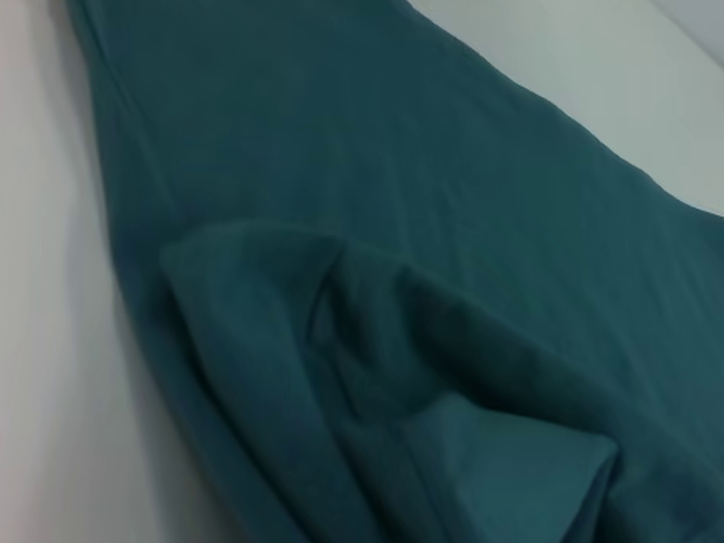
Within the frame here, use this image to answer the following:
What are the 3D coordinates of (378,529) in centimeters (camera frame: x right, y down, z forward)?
(0.5, 7.2, 26.1)

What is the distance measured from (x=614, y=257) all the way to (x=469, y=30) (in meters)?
0.163

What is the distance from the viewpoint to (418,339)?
0.327 m

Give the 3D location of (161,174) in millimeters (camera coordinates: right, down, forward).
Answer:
(-62, -30, 293)

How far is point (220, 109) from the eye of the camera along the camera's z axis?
33.6cm

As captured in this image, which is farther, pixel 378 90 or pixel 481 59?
pixel 481 59

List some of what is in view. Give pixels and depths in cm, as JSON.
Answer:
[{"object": "rumpled sleeve", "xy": [396, 382], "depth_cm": 30.8}]

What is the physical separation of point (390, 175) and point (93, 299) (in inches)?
6.92

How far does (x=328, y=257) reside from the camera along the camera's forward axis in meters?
0.320

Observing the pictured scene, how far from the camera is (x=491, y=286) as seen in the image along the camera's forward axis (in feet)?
1.324

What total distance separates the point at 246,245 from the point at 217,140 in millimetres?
49

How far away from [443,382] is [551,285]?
0.458 ft

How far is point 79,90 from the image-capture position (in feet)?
0.963

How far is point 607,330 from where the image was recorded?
1.512 feet

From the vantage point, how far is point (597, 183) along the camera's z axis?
56.9 cm

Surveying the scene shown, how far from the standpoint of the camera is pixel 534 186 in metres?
0.501

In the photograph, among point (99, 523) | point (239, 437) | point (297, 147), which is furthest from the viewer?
point (297, 147)

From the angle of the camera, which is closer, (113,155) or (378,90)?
(113,155)
